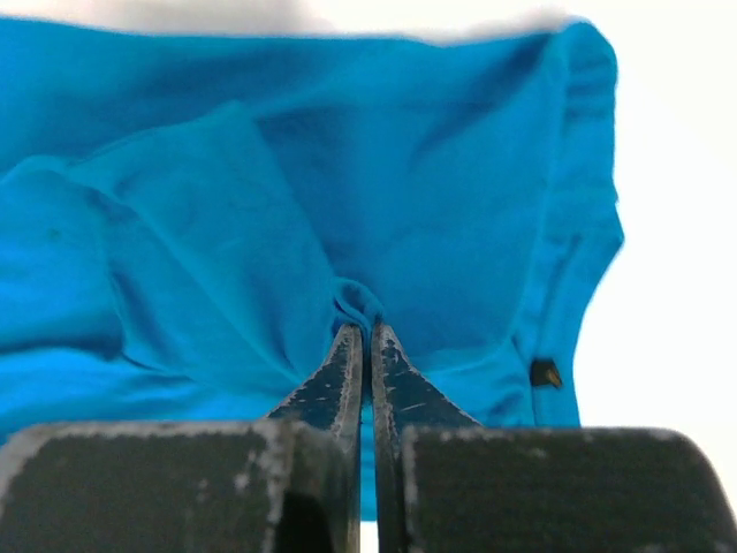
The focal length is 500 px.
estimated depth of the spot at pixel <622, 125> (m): 0.23
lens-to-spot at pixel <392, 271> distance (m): 0.24
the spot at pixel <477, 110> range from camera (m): 0.22
